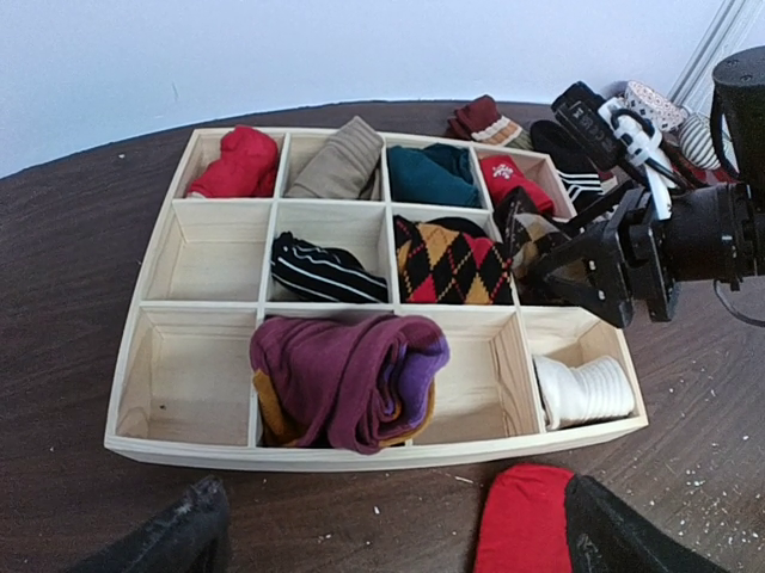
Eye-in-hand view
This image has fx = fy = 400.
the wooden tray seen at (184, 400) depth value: 24 cm
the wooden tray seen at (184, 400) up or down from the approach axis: down
